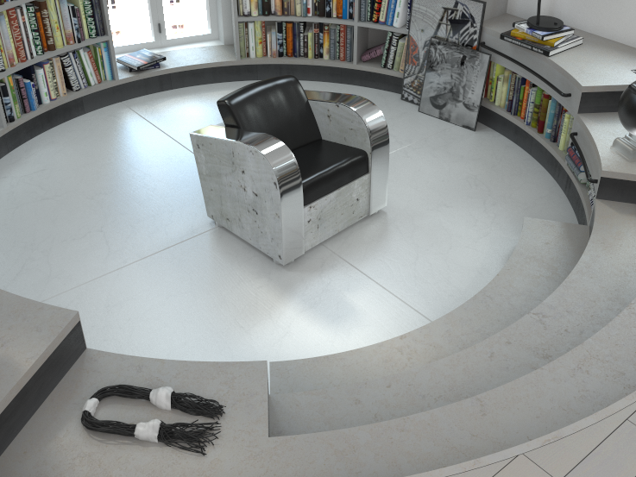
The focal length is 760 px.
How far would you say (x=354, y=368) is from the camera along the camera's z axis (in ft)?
10.5

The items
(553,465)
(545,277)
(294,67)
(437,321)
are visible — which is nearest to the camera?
(553,465)

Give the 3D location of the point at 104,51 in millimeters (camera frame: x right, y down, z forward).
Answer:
(-1508, -1328, 5458)

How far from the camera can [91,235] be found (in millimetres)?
4301

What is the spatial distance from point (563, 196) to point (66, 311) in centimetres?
308

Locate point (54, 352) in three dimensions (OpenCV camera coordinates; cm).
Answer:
(-88, 38, 262)

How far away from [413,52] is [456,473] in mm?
3913

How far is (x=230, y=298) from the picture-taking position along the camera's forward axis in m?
3.85

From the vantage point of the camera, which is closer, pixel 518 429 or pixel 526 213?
pixel 518 429

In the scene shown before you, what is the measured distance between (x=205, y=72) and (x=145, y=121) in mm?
734

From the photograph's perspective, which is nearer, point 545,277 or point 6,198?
point 545,277

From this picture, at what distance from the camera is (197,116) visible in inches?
216

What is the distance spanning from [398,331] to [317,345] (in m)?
0.40

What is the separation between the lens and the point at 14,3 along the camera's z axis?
15.7ft

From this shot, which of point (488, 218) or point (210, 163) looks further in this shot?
point (488, 218)

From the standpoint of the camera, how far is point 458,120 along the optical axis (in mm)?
5364

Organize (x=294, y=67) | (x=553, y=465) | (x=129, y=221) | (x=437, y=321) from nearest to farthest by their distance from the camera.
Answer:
(x=553, y=465)
(x=437, y=321)
(x=129, y=221)
(x=294, y=67)

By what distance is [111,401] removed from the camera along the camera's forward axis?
2609mm

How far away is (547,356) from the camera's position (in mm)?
3001

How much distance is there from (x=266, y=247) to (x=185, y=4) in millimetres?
29892

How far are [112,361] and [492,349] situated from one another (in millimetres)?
1446

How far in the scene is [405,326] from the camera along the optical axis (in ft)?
12.0

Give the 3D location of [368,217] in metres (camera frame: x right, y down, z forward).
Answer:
(0.29, -0.12, 4.43)
